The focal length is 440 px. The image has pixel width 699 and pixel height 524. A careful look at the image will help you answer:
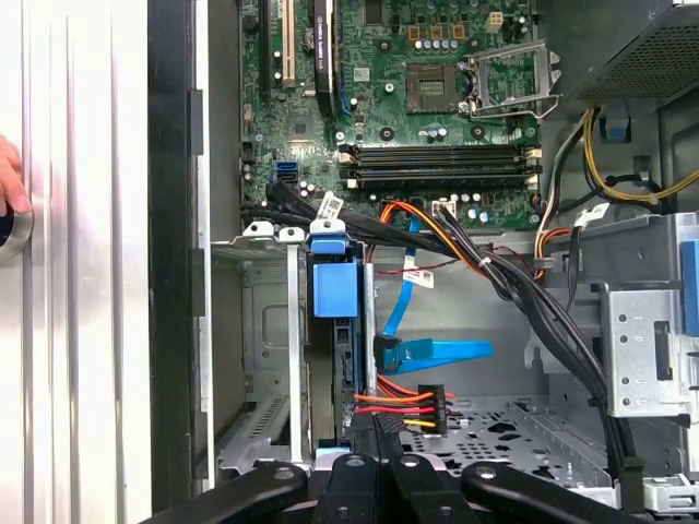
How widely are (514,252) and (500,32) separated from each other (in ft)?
0.607

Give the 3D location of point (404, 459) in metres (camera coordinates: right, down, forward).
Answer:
(0.016, 0.054, 0.121)

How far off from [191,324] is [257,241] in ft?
0.183

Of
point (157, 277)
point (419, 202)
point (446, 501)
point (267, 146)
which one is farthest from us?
point (267, 146)

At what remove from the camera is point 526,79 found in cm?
35.6

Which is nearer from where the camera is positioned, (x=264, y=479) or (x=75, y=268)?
(x=264, y=479)

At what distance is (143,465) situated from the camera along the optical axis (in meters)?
0.371

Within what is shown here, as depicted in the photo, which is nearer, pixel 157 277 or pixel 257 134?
pixel 157 277

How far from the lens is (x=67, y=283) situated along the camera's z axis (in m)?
0.377

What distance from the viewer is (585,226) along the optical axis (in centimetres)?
28.5

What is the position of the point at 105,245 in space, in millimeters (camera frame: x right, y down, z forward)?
(-212, -19, 378)

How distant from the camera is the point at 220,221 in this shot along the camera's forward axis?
0.285 metres

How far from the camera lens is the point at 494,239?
364mm

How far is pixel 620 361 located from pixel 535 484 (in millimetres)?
131

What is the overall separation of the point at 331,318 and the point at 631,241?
0.571 ft

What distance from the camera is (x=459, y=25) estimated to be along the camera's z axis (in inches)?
13.95

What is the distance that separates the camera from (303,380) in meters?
0.216
